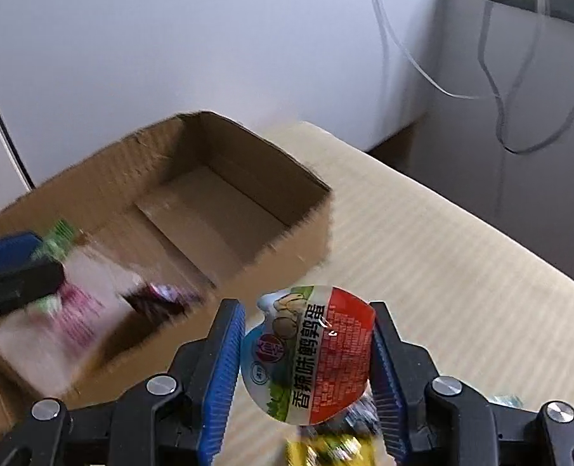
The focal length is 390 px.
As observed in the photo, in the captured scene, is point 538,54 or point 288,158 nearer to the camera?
point 288,158

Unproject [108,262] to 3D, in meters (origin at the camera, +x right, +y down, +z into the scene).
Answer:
(-0.111, 0.019, 0.225)

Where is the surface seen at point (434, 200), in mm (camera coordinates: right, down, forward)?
(127, -27, 320)

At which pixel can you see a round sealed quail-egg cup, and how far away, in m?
(316,352), 0.100 m

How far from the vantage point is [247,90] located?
37.6 cm

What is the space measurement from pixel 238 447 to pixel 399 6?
53.1cm

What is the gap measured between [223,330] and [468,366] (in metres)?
0.185

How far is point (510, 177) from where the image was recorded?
23.11 inches

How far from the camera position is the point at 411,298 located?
258 mm

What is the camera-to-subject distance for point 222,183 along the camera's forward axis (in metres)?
0.341

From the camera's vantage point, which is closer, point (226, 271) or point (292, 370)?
point (292, 370)

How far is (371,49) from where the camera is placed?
46.8cm

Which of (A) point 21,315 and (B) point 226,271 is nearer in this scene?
(A) point 21,315

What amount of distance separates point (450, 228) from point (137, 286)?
9.31 inches

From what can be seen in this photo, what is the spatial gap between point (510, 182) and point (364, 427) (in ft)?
1.832

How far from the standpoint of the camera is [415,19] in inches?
19.29

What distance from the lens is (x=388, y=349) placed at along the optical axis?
3.67 inches

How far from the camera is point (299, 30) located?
373mm
